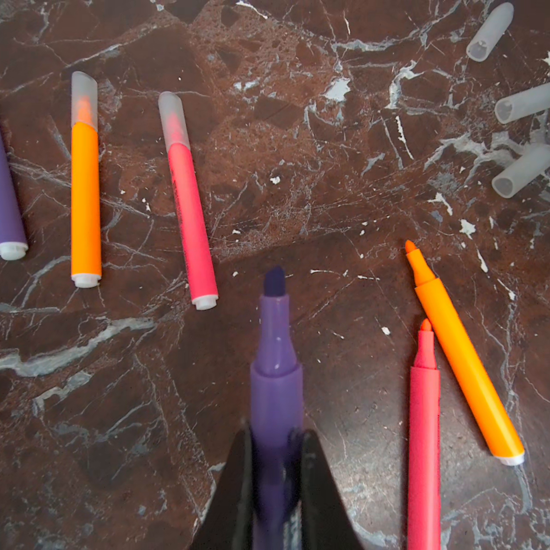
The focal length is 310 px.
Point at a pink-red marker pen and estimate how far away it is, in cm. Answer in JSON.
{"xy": [189, 212], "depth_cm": 18.7}
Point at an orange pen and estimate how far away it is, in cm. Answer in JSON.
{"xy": [495, 425], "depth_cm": 16.3}
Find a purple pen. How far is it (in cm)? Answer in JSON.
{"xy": [3, 211], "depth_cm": 18.8}
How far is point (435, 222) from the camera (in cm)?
19.9
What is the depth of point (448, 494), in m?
0.168
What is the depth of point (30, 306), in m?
0.190
